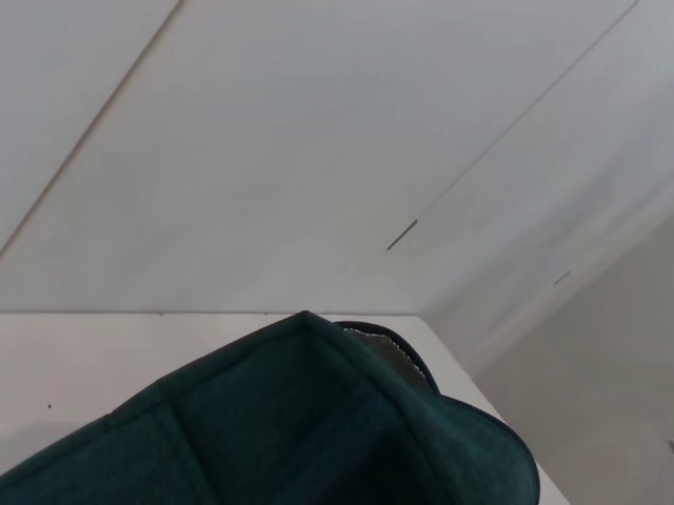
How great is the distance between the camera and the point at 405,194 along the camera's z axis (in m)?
0.569

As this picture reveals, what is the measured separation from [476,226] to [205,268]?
1.230 ft

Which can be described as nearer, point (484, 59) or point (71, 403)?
point (71, 403)

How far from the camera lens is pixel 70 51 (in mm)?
278

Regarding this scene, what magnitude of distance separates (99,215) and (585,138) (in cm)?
54.8

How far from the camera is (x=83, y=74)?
291 mm

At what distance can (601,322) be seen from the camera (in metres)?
1.523

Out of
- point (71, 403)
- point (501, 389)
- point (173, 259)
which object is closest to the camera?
point (71, 403)

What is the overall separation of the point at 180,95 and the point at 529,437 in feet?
4.873

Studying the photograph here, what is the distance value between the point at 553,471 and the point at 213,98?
1486mm

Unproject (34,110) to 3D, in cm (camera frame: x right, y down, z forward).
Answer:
(-13.3, -6.5, 29.1)

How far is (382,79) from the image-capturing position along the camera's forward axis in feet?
1.367

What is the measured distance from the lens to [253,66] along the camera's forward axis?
343mm

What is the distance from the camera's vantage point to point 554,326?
1580 millimetres

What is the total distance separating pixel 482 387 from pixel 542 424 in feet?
0.547

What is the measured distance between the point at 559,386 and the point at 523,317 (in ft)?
0.980

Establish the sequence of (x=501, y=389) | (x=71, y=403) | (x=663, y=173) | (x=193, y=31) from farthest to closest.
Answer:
(x=501, y=389) → (x=663, y=173) → (x=71, y=403) → (x=193, y=31)

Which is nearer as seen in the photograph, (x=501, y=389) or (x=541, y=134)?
(x=541, y=134)

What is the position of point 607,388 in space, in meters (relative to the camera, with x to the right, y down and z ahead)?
(0.644, 0.311, 1.507)

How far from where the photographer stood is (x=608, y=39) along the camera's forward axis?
55.5 cm

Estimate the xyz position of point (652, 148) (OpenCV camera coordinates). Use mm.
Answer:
(446, -148, 898)

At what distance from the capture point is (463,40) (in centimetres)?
43.4

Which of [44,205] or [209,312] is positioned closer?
[44,205]
